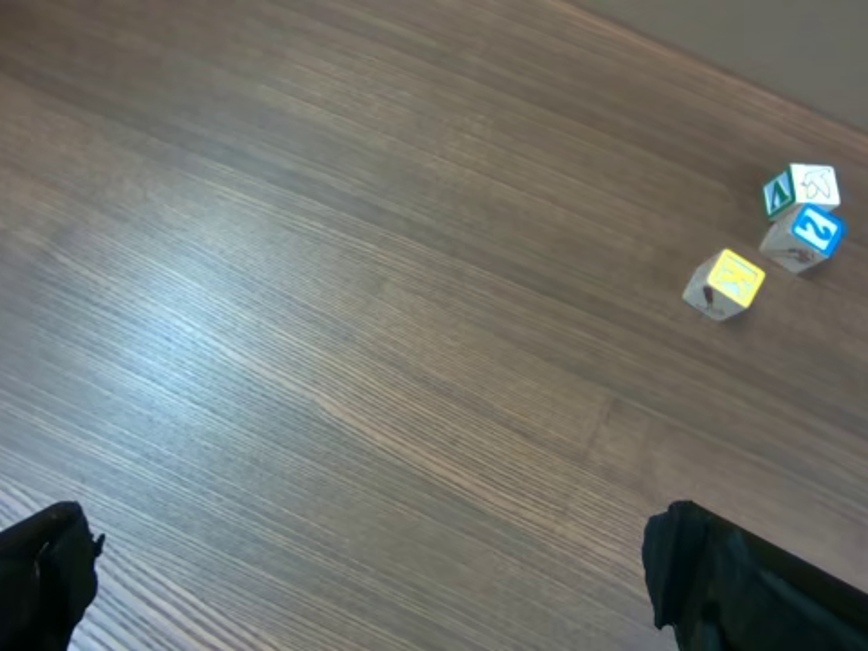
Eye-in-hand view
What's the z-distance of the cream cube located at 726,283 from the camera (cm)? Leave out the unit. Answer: 37.1
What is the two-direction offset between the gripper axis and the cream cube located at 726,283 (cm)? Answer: right: 22.1 / down: 6.6
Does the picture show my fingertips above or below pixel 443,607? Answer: above
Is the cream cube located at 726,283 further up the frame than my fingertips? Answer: yes
